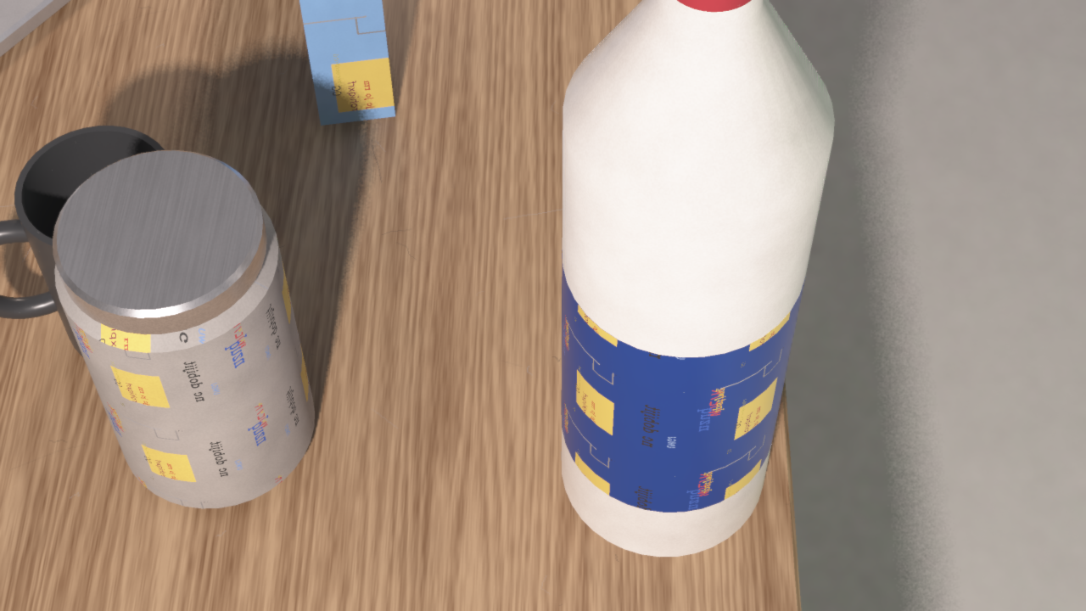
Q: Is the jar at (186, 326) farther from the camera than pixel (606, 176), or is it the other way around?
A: jar at (186, 326)
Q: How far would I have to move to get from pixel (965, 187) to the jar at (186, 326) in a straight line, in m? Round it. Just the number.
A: 1.31
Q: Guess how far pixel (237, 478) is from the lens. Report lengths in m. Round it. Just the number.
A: 0.73
